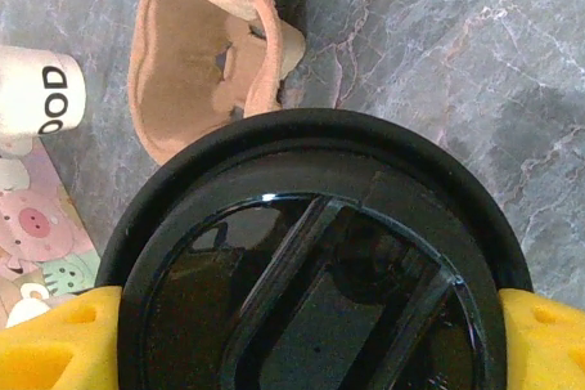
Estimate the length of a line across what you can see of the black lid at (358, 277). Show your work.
Actual size ~ 6.3 cm
Opposite edges: (126, 277), (496, 277)
Size in pixels = 496 - 126 = 370 px
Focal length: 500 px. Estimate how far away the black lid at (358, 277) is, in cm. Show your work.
Distance = focal length * actual size / size in pixels = 500 * 6.3 / 370 = 8.5 cm
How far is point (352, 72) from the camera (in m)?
0.233
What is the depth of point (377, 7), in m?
0.222
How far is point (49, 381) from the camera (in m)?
0.063
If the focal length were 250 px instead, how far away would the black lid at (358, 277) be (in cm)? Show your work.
Distance = focal length * actual size / size in pixels = 250 * 6.3 / 370 = 4.3 cm
